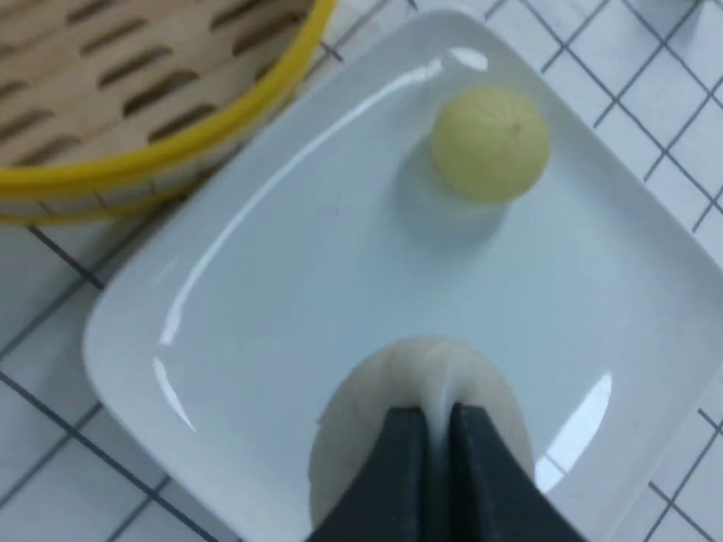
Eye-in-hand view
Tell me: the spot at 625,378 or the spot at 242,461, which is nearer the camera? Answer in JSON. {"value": "spot at 242,461"}
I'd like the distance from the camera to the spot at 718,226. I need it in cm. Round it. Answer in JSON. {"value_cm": 36}
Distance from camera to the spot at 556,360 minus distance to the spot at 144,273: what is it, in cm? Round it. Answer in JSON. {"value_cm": 5}
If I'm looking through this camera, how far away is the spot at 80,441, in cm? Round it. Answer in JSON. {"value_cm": 27}
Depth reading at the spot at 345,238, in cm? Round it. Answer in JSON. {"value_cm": 30}
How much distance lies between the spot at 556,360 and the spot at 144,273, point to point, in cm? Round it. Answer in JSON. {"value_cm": 19}
